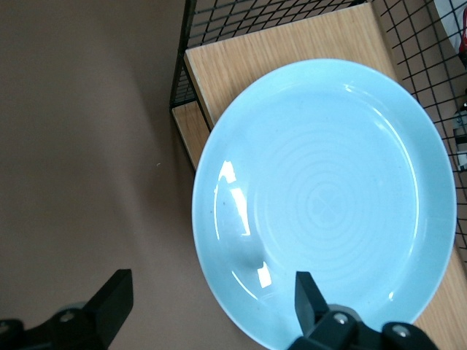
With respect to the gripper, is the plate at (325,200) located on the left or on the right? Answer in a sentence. To bring the tool in line with the plate at (325,200), nudge it right.
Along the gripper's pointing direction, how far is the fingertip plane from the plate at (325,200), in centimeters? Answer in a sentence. Along where the gripper points, the separation between its tips and the plate at (325,200) is 2.3 centimeters.
